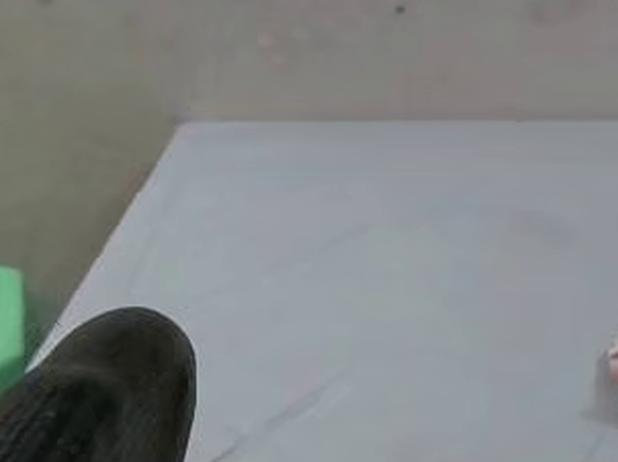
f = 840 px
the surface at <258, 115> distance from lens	928mm
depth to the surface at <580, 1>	901mm
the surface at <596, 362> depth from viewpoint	373mm
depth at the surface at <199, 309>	437mm
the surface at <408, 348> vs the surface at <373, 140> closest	the surface at <408, 348>
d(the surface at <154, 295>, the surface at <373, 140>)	428mm
